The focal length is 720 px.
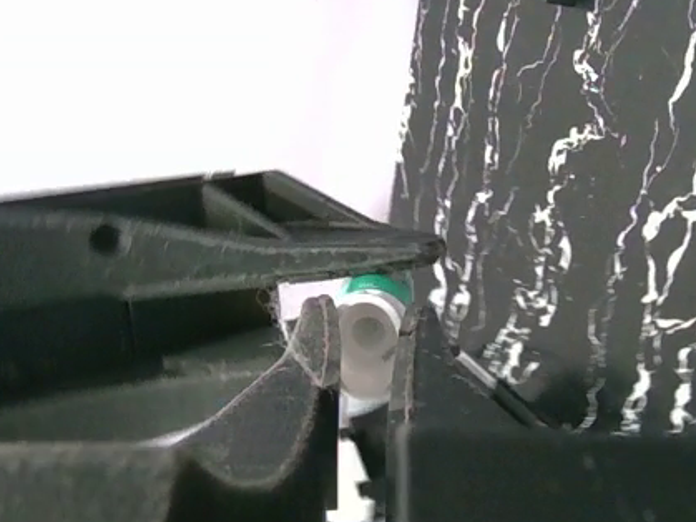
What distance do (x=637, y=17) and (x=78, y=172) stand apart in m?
0.506

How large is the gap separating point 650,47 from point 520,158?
15.3cm

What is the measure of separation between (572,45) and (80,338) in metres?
0.437

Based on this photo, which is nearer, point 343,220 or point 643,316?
point 343,220

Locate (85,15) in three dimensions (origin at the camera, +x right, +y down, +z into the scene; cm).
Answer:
(-22.8, -21.5, 64.4)

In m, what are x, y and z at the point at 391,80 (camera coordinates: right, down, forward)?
(0.048, -0.195, 0.770)

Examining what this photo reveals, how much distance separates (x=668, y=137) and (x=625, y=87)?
0.052 meters

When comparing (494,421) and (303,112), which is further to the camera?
(303,112)

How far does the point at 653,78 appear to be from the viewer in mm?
453

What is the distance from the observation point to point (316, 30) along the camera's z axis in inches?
28.82

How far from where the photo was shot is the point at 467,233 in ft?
2.161

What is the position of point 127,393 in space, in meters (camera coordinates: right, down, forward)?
(-0.054, 0.032, 0.185)

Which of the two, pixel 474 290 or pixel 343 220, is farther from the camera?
pixel 474 290

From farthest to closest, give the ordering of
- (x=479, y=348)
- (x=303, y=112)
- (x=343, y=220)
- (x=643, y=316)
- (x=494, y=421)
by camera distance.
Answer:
(x=303, y=112)
(x=479, y=348)
(x=643, y=316)
(x=343, y=220)
(x=494, y=421)

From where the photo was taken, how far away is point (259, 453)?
76 millimetres

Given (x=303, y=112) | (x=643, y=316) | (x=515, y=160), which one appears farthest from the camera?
(x=303, y=112)

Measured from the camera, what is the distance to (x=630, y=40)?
0.468 m

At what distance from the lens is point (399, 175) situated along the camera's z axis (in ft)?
2.526

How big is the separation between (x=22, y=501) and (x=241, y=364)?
156mm

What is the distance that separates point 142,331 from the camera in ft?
0.688

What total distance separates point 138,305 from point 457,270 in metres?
0.497

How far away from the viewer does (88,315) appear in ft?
0.658

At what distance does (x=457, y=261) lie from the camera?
2.222ft
